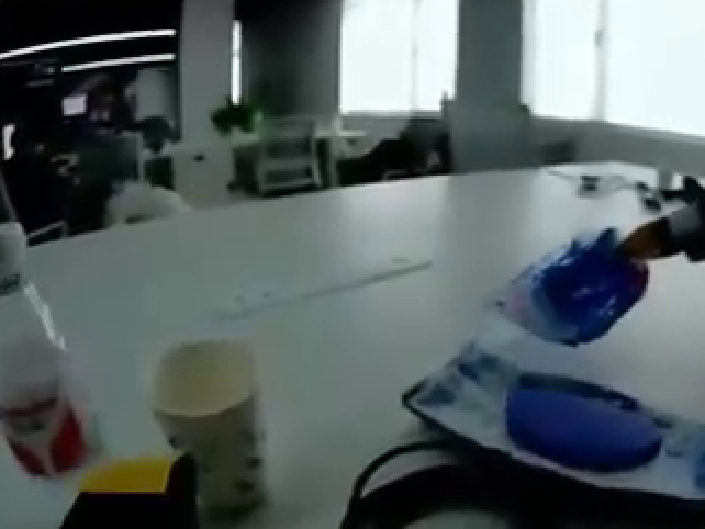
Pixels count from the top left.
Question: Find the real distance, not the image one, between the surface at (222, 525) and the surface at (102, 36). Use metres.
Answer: 6.30

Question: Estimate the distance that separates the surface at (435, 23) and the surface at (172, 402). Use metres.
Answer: 3.71

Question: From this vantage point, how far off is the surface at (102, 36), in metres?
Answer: 4.78

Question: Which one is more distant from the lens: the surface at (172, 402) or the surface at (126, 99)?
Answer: surface at (126, 99)

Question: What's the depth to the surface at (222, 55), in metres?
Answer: 5.25

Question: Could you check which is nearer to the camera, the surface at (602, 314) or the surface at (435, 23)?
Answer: surface at (602, 314)

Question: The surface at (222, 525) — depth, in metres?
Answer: 0.23

